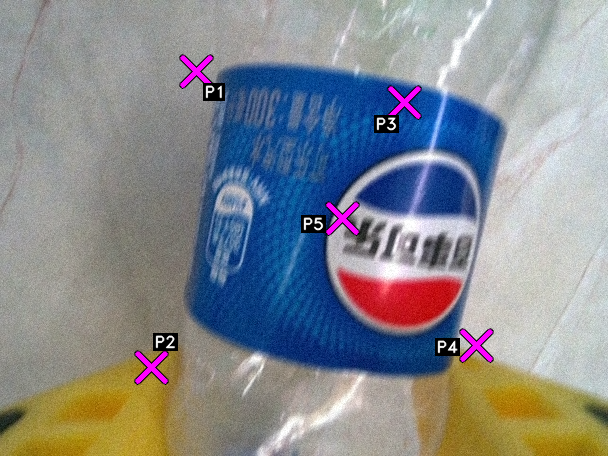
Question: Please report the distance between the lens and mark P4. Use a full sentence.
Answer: Relative to the camera, mark P4 sits at a depth of 12.7 cm.

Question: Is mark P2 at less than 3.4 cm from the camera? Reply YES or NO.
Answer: NO

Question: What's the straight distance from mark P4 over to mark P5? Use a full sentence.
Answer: The 3D distance between mark P4 and mark P5 comes to 10.1 cm.

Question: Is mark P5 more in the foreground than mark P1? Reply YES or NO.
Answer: YES

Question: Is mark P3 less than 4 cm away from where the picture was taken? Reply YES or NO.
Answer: NO

